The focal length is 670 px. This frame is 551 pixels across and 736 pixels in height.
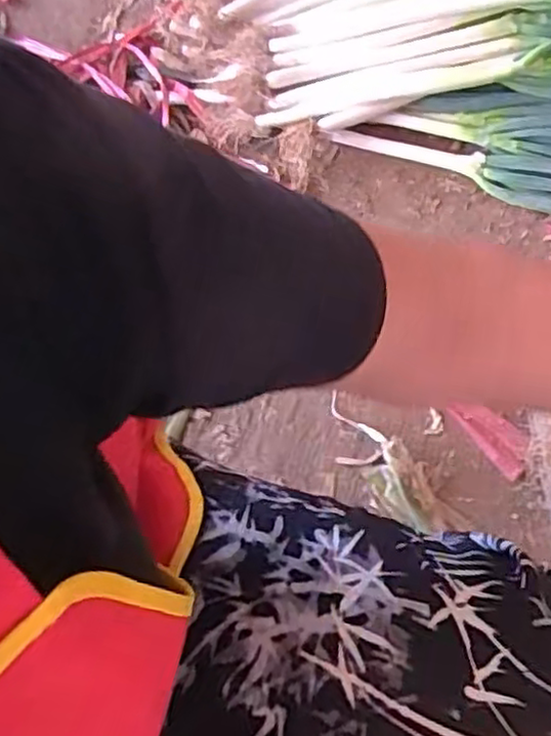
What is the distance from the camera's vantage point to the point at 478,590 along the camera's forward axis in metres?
0.339

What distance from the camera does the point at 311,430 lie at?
32.12 inches

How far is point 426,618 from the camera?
337 mm

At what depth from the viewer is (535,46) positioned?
0.830 metres

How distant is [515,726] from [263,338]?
0.196 m

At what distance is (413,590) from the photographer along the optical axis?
1.147 ft

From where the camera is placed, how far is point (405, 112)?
2.982ft

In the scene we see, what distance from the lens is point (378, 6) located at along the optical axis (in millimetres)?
929

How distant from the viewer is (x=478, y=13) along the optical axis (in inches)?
33.63

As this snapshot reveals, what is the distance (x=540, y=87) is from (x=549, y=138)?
2.88 inches

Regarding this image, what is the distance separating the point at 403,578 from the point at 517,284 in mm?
157

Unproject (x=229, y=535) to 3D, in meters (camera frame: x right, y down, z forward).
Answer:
(-0.018, 0.087, 0.415)

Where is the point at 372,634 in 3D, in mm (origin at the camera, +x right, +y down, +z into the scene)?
(50, 119, 342)

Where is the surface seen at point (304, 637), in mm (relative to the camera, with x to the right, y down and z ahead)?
(20, 123, 360)

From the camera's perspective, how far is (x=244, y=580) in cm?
39.1
